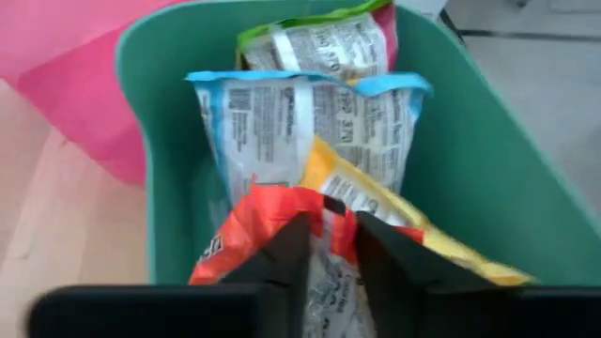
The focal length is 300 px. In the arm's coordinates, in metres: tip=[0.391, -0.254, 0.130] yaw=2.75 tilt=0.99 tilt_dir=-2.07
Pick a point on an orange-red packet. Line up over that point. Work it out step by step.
Orange-red packet: pixel (258, 230)
Where the gripper would land: (331, 221)
Offset right in the image ≈ -0.025 m
Offset up in the image ≈ -0.007 m
Image right, in the arm's axes = (cos(yaw), sin(yaw)) = (cos(2.75), sin(2.75)) = (-0.924, 0.382)
Image up, in the arm's axes = (-sin(yaw), cos(yaw)) = (-0.382, -0.924)
Move = offset right · image right + offset up · image up = -0.025 · (-0.924, 0.382) + (-0.007) · (-0.382, -0.924) = (0.026, -0.003) m
New position = tip + move = (0.391, -0.254) + (0.026, -0.003) = (0.417, -0.257) m
Length of the move = √(0.026² + (-0.003)²) = 0.026 m
Lined up to begin with (within 0.02 m)? 0.026 ≥ 0.02, so no
